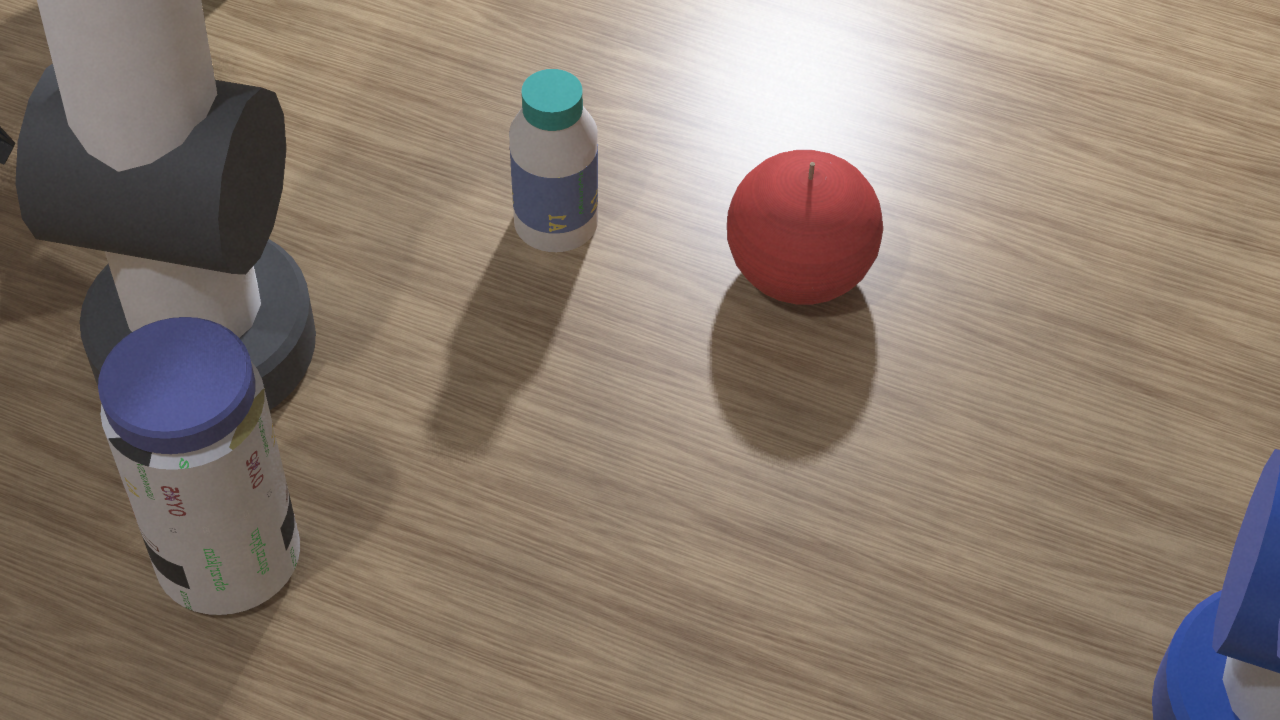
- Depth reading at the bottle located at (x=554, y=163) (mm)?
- 954 millimeters
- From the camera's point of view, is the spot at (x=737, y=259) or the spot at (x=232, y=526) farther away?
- the spot at (x=737, y=259)
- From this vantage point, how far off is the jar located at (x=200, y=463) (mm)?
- 776 millimeters
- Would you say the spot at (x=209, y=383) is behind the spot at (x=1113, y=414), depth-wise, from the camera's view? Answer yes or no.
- no
